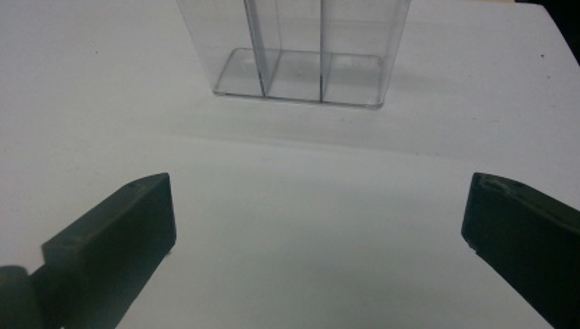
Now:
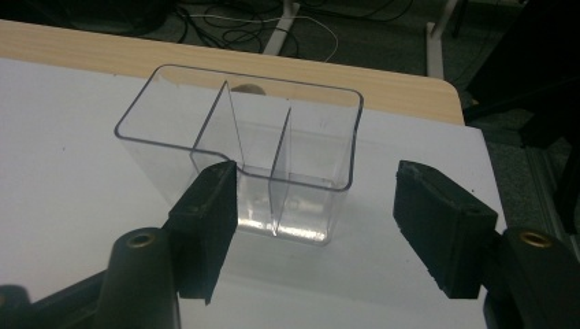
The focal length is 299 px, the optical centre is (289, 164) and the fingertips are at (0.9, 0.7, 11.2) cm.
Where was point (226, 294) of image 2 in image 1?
[272, 154]
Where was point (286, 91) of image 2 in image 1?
out of view
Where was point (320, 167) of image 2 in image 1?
[364, 47]
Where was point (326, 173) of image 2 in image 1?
[371, 51]
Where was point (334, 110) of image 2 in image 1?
out of view
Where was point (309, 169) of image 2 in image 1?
[352, 49]
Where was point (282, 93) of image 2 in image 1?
out of view
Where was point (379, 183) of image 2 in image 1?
[432, 56]
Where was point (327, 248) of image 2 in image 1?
[381, 112]
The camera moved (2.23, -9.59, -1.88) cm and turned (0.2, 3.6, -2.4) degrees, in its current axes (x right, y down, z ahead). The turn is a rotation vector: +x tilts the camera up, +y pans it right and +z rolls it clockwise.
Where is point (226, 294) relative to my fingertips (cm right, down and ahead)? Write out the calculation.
Same point in image 1: (272, 154)
Lens distortion: small
Corrected for the turn = (272, 154) rotated by (-0.2, -3.6, 2.4) degrees = (253, 154)
Parallax in y = 154 - 294 = -140 px
Pixels from centre = 154 - 164 = -10 px
Depth = (focal length * move down - pixels from centre * move ahead) / parallax = (299 * (-9.59) - (-10) * (-1.88)) / (-140) = (-2867.41 - 18.8) / (-140) = -2886.21 / (-140) = 20.6 cm
Right of the camera = (x - centre x) * depth / focal length = (226 - 289) * 20.6 / 299 = -4.3 cm
Down from the camera = (y - centre y) * depth / focal length = (294 - 164) * 20.6 / 299 = 9.0 cm
From the fingertips = (right, down, depth) - fingertips = (-4.3, 9.0, 20.6) - (0.9, 0.7, 11.2) = (-5.2, 8.3, 9.4) cm
Between the fingers? no
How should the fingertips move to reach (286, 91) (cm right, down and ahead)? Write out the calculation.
Same point in image 1: out of view, so can't triangulate
Estimated depth ≈ 19.1 cm
Right of the camera = (x - centre x) * depth / focal length = (286 - 289) * 19.1 / 299 = -0.2 cm
Down from the camera = (y - centre y) * depth / focal length = (91 - 164) * 19.1 / 299 = -4.7 cm
From the fingertips = (right, down, depth) - fingertips = (-0.2, -4.7, 19.1) - (0.9, 0.7, 11.2) = (-1.1, -5.4, 7.9) cm
Between the fingers? no
